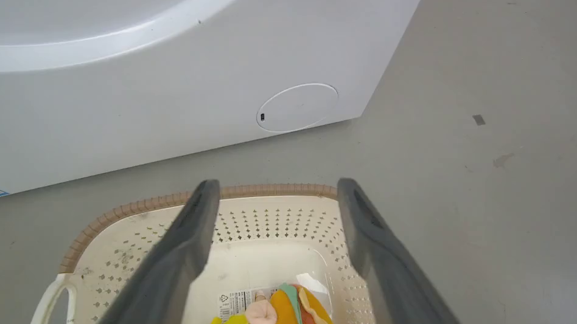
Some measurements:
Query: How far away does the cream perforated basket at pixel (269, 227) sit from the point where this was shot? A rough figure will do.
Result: 37 centimeters.
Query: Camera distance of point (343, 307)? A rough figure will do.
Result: 36 centimeters.
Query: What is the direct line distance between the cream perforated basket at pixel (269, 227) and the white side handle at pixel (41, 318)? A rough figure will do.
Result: 23 centimeters.
